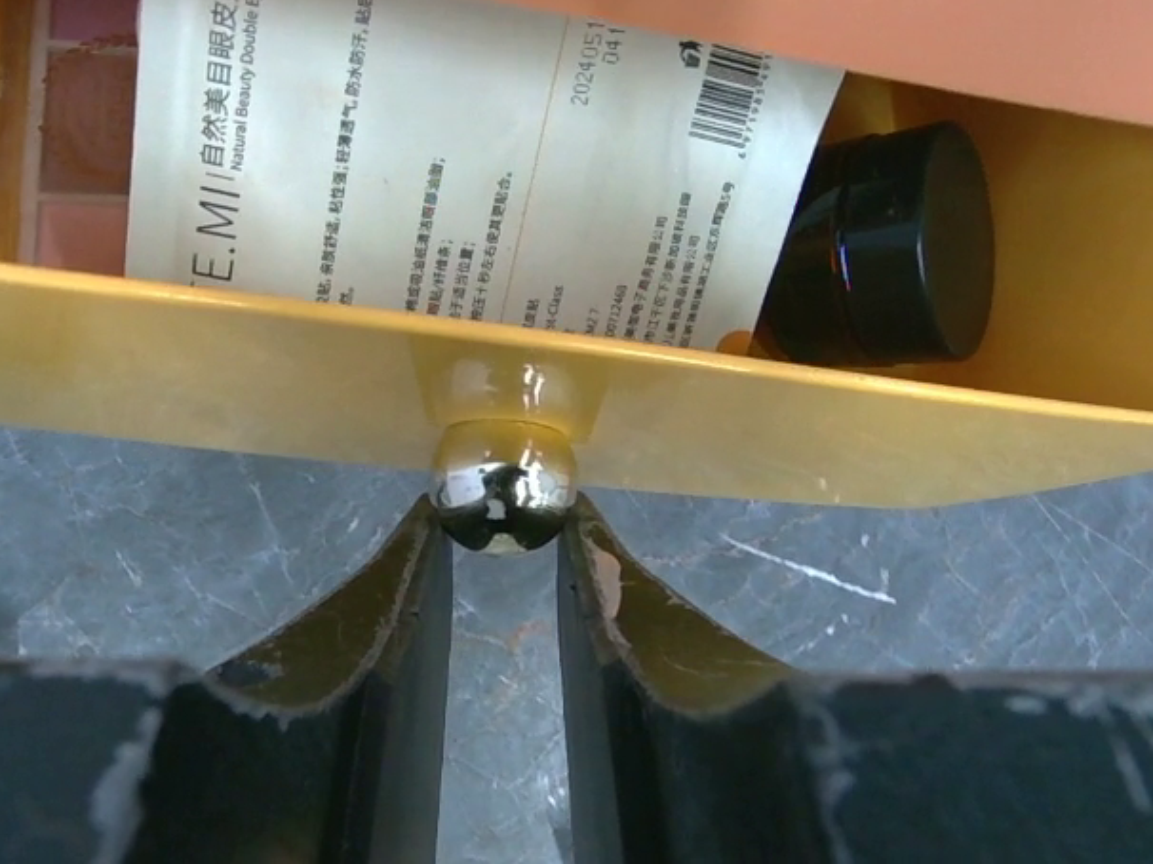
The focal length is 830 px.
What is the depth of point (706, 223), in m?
0.142
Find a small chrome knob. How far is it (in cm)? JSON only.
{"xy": [505, 459], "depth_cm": 12.5}
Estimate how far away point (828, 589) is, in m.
0.287
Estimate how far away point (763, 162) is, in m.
0.139
